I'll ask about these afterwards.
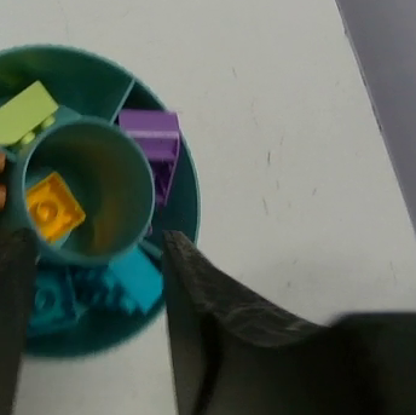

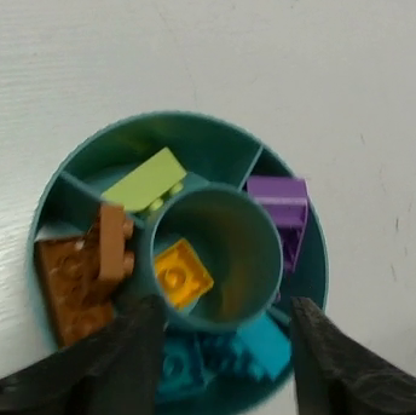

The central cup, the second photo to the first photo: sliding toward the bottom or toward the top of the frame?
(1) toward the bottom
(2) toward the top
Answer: 2
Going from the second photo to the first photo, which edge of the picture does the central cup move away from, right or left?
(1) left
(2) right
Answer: 2
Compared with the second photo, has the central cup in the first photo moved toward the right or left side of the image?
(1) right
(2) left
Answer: 2
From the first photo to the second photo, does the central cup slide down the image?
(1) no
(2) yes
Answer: 2
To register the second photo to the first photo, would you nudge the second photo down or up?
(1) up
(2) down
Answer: 1
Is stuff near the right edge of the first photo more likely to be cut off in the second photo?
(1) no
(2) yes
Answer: 2
